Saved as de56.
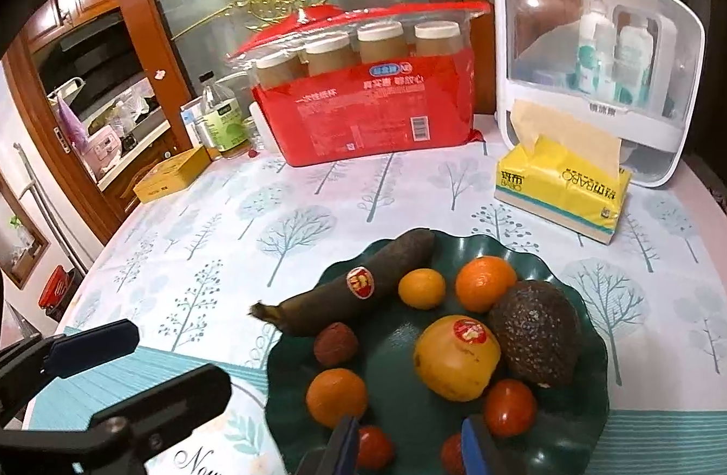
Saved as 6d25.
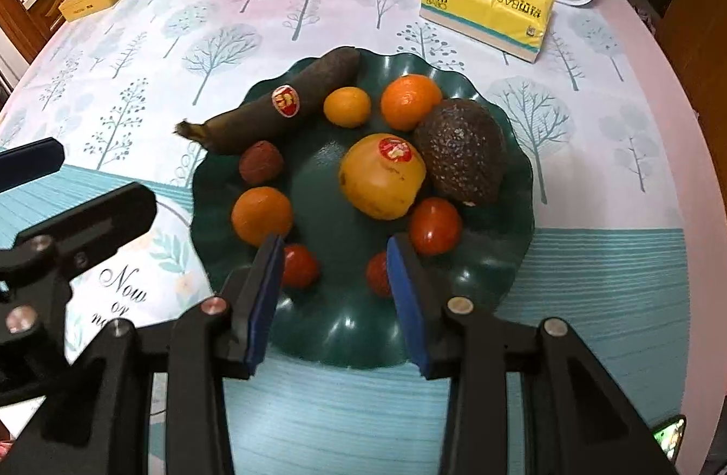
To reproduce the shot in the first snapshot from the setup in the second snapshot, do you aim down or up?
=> up
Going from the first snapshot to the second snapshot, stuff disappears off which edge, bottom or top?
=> top
